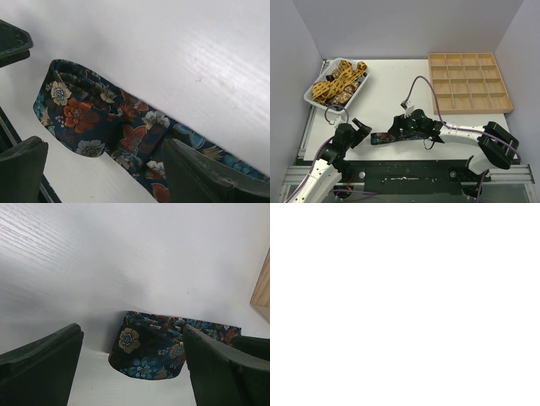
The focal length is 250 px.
1. What's the camera depth reading for point column 70, row 123? [cm]
approximately 20.6 centimeters
2. Quick one: depth of point column 135, row 28? [cm]
approximately 25.8 centimeters
3. Determine whether point column 101, row 87 is positioned farther from the camera than point column 67, row 120.
yep
